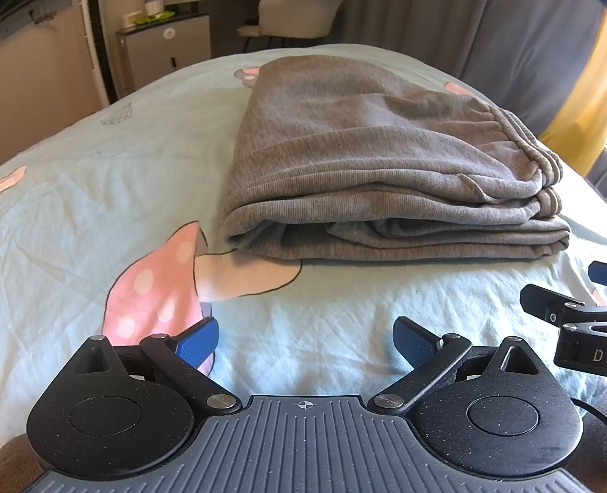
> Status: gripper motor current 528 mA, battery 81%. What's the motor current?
528 mA
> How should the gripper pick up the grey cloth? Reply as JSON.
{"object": "grey cloth", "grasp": "pinch all the layers together at one edge", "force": "gentle but firm", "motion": "lift slowly and keep it level"}
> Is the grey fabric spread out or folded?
Folded.
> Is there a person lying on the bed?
No, nobody is.
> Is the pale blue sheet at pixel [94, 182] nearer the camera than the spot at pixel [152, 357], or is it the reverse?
the spot at pixel [152, 357]
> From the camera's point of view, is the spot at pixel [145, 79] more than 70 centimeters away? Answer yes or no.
yes
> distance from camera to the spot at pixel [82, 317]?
about 15.1 centimeters
